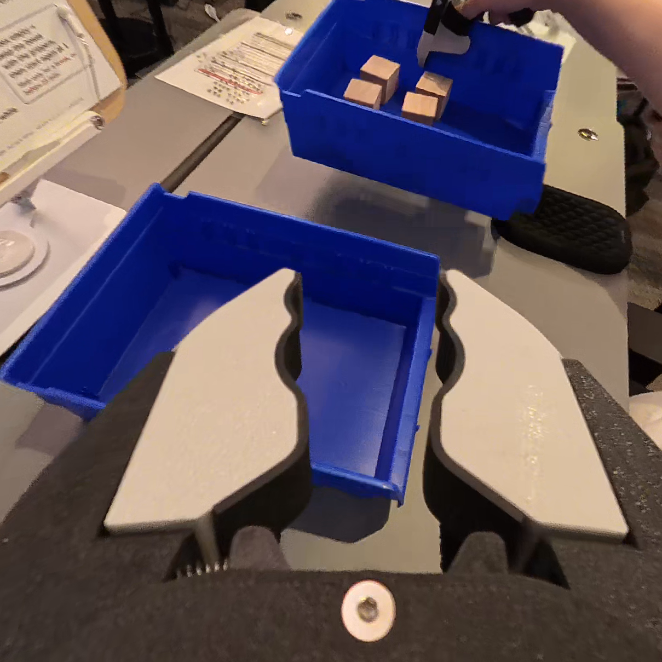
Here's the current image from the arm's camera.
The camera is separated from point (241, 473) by 0.07m.
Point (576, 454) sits 0.07m from the camera.
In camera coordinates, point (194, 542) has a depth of 0.07m.
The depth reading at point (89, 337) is 0.39m.
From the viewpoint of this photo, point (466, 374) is 0.09m away.
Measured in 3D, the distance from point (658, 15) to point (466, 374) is 0.48m.
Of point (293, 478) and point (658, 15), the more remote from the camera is point (658, 15).
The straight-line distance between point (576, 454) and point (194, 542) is 0.06m.
